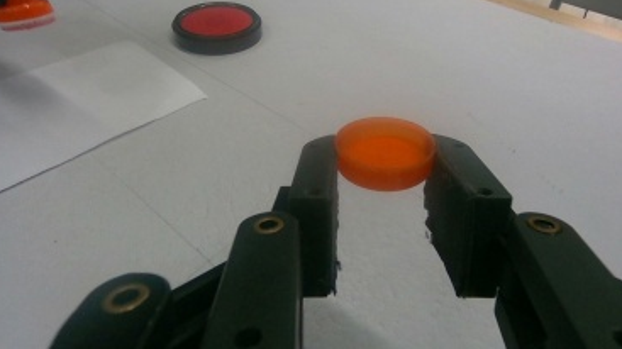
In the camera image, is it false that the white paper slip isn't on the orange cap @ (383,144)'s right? No
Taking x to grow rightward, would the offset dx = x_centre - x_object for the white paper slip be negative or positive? Positive
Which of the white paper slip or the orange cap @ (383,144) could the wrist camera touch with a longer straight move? The white paper slip
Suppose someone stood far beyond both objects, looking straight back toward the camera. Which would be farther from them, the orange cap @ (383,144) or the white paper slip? The orange cap
